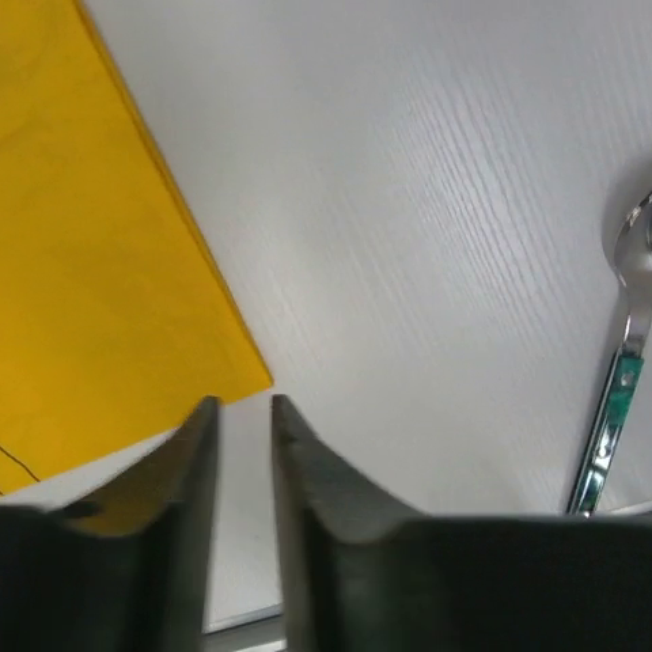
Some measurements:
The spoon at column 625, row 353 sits 239 millimetres from the gripper's fingertips.
